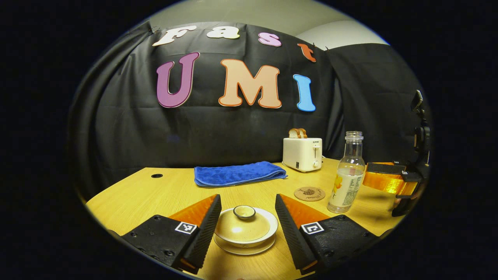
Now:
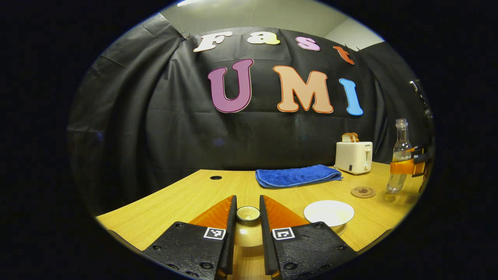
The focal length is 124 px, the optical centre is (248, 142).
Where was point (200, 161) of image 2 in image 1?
[145, 159]
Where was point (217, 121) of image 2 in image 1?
[160, 116]
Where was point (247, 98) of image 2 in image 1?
[187, 91]
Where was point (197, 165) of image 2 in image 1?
[142, 163]
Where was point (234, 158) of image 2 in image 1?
[176, 155]
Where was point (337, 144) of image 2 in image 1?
[284, 139]
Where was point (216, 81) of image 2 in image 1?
[162, 75]
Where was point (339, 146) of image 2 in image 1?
[285, 142]
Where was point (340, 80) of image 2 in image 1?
[294, 75]
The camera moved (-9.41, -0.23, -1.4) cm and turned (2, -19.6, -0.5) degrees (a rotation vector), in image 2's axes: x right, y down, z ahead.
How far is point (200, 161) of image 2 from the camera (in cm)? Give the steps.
Same point in image 1: (145, 159)
Lens distortion: too large to triangulate
Estimated depth ≈ 69.2 cm
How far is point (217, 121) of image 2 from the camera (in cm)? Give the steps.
Same point in image 1: (160, 116)
Lens distortion: too large to triangulate
Estimated depth ≈ 68.0 cm
